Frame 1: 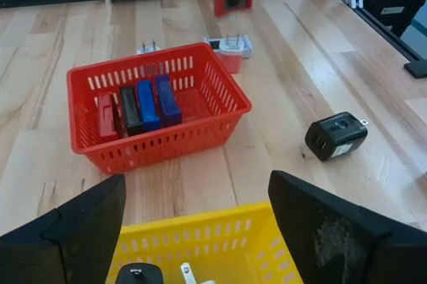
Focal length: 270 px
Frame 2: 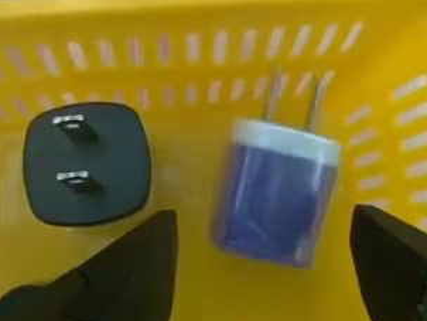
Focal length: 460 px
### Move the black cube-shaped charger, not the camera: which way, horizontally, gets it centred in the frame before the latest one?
Left

